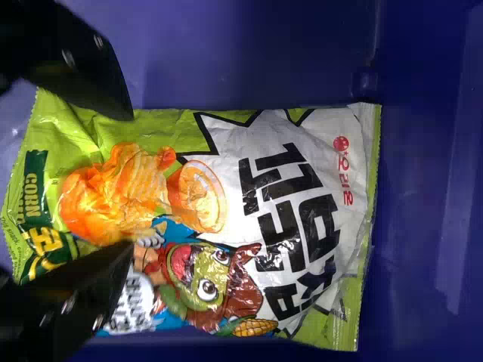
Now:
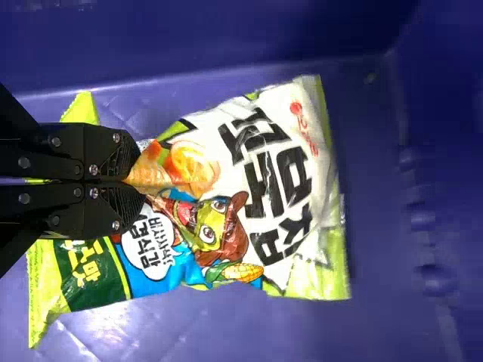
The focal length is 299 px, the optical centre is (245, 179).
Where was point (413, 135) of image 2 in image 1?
[377, 63]
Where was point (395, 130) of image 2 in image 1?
[360, 53]
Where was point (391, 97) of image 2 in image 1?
[367, 11]
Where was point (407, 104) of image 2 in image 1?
[381, 23]
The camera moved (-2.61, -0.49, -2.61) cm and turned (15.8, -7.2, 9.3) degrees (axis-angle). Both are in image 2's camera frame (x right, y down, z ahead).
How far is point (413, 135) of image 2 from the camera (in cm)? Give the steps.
In image 1: (377, 63)
Lens distortion: small
With the camera's turn undone = (377, 63) rotated by (-15.8, 7.2, -9.3) degrees = (398, 124)
Disparity in x = 398 − 413 = -15 px
Pixels from centre = 398 − 245 = 153 px
Depth = (focal length × move right − pixels from centre × move ahead) ÷ disparity = (299 × (-2.61) − 153 × (-2.61)) ÷ (-15) = (-780.39 − (-399.33)) ÷ (-15) = -381.06 ÷ (-15) = 25.4 cm
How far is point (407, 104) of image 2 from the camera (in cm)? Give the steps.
In image 1: (381, 23)
Lens distortion: small
With the camera's turn undone = (381, 23) rotated by (-15.8, 7.2, -9.3) degrees = (391, 90)
Disparity in x = 391 − 407 = -16 px
Pixels from centre = 391 − 245 = 146 px
Depth = (focal length × move right − pixels from centre × move ahead) ÷ disparity = (299 × (-2.61) − 146 × (-2.61)) ÷ (-16) = (-780.39 − (-381.06)) ÷ (-16) = -399.33 ÷ (-16) = 25.0 cm
